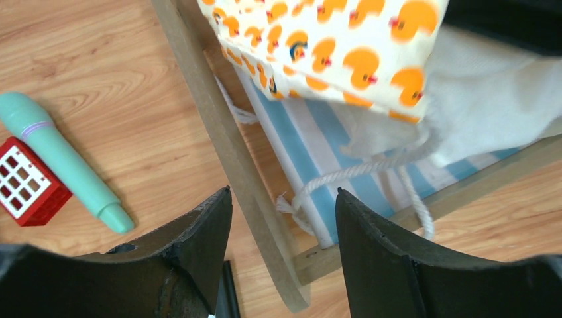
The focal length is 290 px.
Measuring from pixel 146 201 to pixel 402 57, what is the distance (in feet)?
1.117

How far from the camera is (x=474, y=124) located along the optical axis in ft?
0.570

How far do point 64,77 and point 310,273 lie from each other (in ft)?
1.395

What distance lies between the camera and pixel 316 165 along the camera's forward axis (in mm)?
249

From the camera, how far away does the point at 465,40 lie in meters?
0.143

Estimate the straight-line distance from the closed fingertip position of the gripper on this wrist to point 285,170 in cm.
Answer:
9.7

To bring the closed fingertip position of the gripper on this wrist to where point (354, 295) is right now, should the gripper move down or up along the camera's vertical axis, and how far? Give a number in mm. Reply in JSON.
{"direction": "down", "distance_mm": 33}

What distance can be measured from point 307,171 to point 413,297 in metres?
0.186

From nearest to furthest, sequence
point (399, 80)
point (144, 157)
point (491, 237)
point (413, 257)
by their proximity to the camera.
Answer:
point (413, 257)
point (399, 80)
point (491, 237)
point (144, 157)

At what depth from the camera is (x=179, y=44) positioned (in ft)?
0.726

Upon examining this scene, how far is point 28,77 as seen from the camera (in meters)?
0.399

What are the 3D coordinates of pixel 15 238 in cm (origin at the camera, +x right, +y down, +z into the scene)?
(-34.2, 9.7, 35.8)

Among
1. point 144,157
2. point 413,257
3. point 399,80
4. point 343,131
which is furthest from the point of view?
point 144,157

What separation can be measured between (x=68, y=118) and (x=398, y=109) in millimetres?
433

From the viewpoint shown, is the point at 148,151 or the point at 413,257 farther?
the point at 148,151

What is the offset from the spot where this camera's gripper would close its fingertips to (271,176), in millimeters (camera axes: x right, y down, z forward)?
(-17, 1, 198)

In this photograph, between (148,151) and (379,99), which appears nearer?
(379,99)

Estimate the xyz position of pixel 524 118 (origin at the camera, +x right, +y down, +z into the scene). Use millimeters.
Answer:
(145, -26, 173)

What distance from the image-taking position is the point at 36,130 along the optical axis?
1.130ft

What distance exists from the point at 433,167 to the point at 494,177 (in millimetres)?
44

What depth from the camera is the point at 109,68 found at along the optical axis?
1.286 feet

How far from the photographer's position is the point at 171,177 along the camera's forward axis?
1.171 ft

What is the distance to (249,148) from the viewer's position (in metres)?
0.356

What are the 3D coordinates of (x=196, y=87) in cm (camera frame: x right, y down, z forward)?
(-6.7, -5.5, 21.4)

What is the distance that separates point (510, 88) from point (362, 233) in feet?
0.472

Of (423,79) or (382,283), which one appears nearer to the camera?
(382,283)

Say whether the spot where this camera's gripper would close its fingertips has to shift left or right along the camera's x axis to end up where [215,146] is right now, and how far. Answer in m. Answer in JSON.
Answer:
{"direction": "left", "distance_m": 0.049}
